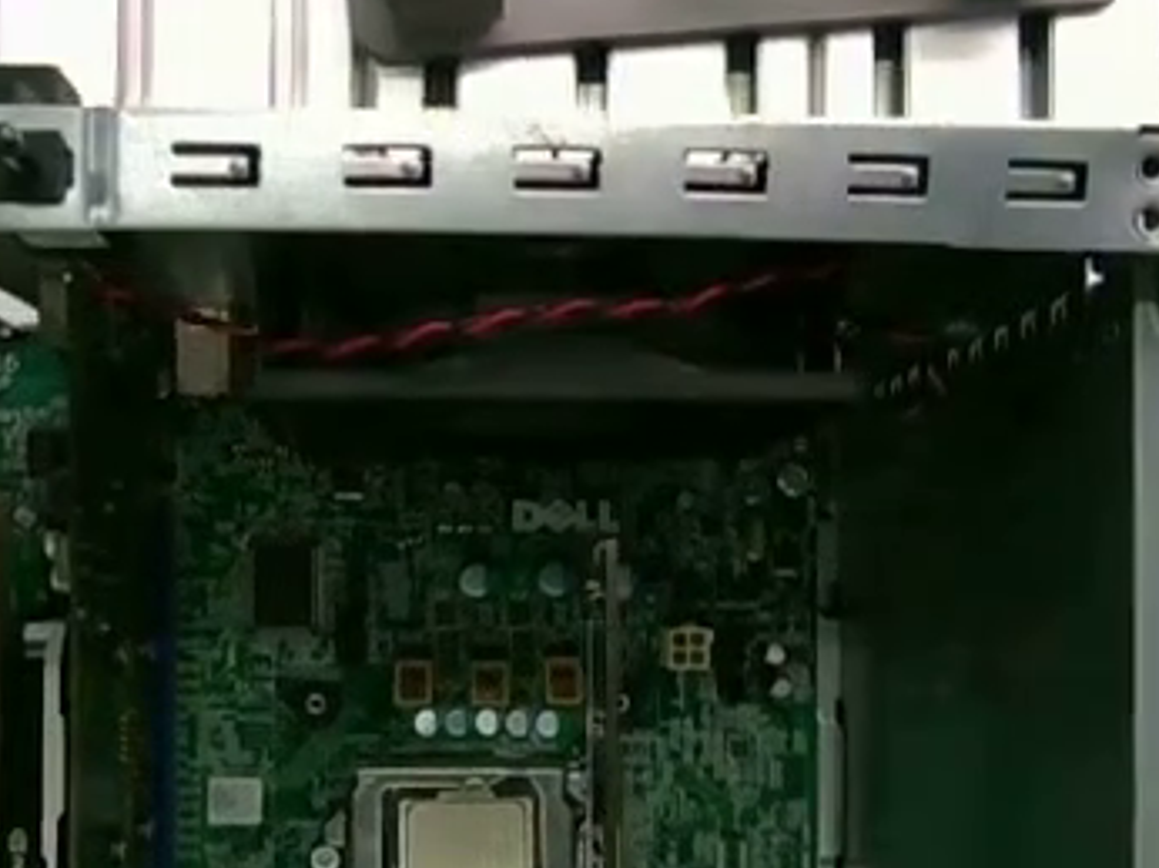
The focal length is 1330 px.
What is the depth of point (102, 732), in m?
0.269
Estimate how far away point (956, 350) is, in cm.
26.1
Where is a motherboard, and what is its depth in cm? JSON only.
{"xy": [216, 718], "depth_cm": 32.6}
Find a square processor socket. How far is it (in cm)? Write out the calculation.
Pixel: (463, 862)
Edge pixels: (353, 862), (574, 862)
Size in the image = 574 - 353 = 221 px
Real size ≈ 5.4 cm
Distance = focal length × real size / size in the image = 1330 × 5.4 / 221 = 32.5 cm
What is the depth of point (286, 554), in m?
0.327
